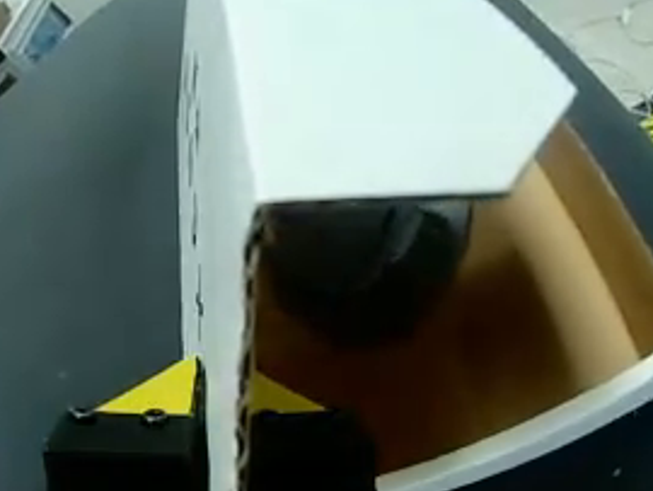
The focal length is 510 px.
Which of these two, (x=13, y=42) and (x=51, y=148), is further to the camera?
(x=13, y=42)

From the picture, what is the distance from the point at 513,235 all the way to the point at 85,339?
0.240 meters

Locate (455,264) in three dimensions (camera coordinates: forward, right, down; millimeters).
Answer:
(192, 50, 8)

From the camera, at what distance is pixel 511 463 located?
14.7 centimetres

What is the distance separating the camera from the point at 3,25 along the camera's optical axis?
3.826 feet

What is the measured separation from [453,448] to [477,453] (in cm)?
1.1

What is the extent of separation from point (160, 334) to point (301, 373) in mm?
90

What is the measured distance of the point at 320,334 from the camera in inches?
8.06

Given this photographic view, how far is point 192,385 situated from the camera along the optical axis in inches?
3.88

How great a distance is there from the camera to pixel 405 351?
0.188m

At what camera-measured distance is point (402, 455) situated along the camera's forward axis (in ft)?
0.548

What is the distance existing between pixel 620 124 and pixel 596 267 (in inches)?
2.55

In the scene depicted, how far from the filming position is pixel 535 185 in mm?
193

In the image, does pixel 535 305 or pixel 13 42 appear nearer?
pixel 535 305

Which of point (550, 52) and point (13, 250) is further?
point (13, 250)

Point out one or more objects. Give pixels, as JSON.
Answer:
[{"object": "lid", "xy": [356, 71]}, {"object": "black phone stand", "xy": [373, 257]}]

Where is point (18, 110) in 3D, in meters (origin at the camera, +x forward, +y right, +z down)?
(0.592, -0.421, -0.184)

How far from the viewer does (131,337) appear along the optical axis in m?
0.261
